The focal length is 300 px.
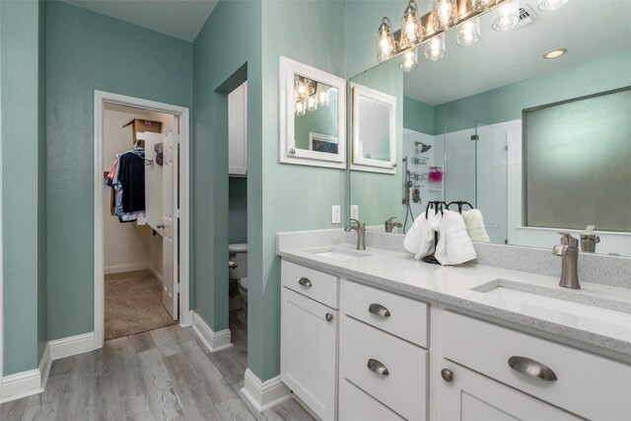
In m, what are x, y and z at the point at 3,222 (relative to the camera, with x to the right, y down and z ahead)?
(-1.80, 0.07, 1.71)

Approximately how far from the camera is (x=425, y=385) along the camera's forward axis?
101 cm

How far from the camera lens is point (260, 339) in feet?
5.81

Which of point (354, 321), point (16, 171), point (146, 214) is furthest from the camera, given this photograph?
point (146, 214)

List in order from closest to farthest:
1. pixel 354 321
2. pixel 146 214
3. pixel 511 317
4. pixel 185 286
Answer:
pixel 511 317
pixel 354 321
pixel 185 286
pixel 146 214

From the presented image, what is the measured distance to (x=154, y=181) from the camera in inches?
138

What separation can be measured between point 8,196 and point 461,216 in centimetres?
253

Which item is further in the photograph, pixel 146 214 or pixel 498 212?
pixel 146 214

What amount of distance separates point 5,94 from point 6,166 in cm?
42

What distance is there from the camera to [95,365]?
7.13ft

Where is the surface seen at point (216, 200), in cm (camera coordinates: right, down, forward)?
(-82, -8, 246)

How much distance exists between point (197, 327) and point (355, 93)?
2.43m

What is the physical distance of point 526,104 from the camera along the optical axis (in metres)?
1.27

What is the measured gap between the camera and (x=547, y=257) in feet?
3.91

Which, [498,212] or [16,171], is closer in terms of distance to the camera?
[498,212]

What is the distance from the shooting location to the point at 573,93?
115 cm

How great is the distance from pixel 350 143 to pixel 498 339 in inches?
61.9

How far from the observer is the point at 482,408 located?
0.87m

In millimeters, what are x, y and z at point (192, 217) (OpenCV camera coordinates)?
(-1182, 66, 2846)

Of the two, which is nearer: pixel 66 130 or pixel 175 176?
pixel 66 130

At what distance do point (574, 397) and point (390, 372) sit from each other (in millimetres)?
560

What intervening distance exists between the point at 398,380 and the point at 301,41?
1.93 metres

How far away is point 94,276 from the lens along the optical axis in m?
2.44
